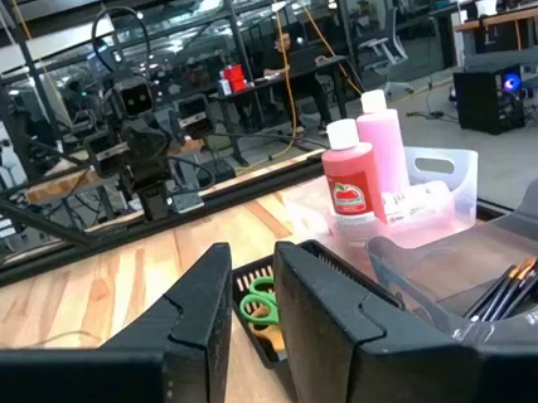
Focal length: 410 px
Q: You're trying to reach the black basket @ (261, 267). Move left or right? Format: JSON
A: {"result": "right"}
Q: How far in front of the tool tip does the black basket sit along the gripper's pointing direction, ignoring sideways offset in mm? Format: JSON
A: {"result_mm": 275}
